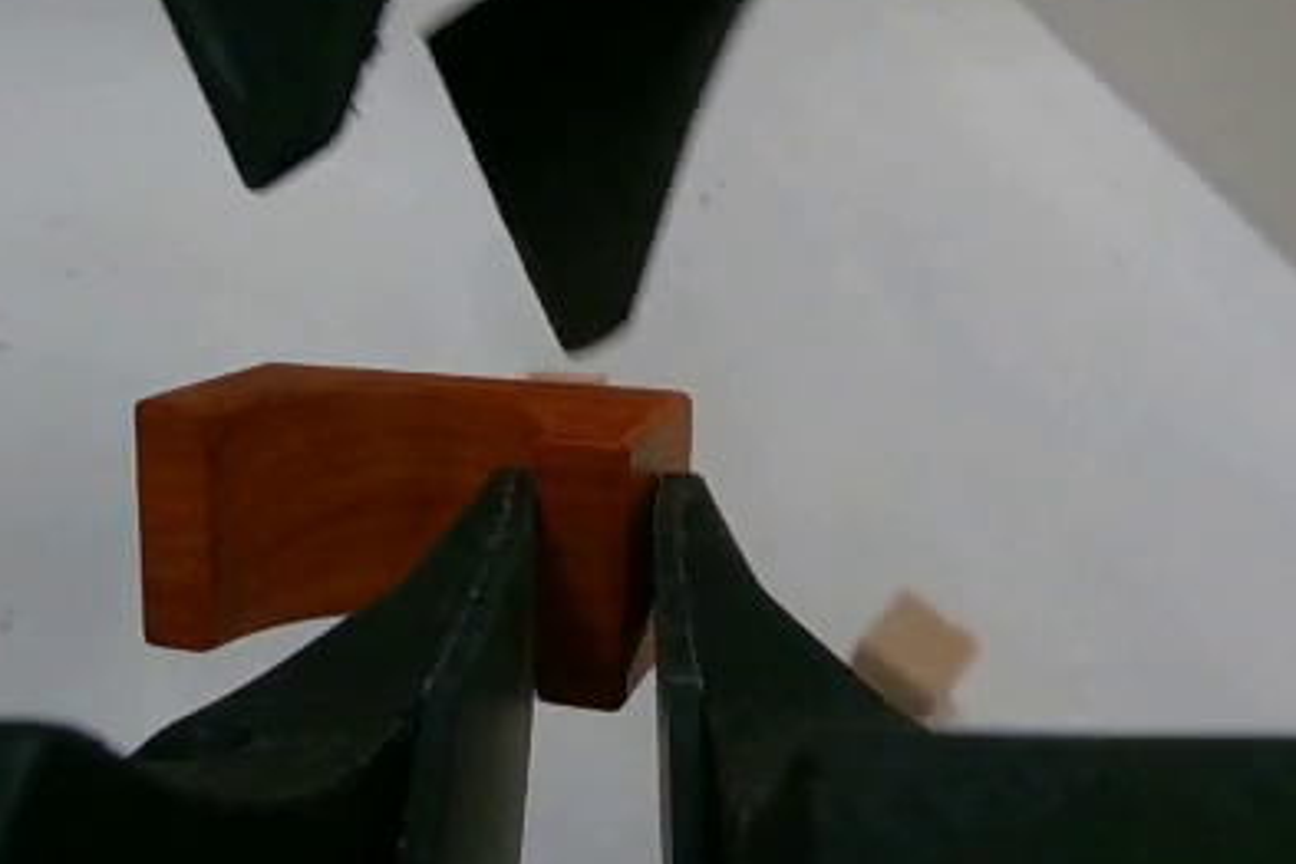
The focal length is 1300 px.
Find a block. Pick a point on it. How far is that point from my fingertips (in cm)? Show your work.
Where the fingertips would meet: at (598, 503), depth ~ 14.9 cm
Block: at (918, 651), depth ~ 41.1 cm
Forward = object depth - fingertip depth = 41.1 - 14.9 = 26.2 cm
Right of the fingertips ~ 9.1 cm
Down from the fingertips ~ 8.1 cm
Distance = sqrt(forward**2 + right**2 + down**2) = sqrt(26.2**2 + 9.1**2 + 8.1**2) = 28.9 cm
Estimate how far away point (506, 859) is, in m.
0.111
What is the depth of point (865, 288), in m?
0.586
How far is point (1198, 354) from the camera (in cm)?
60.1
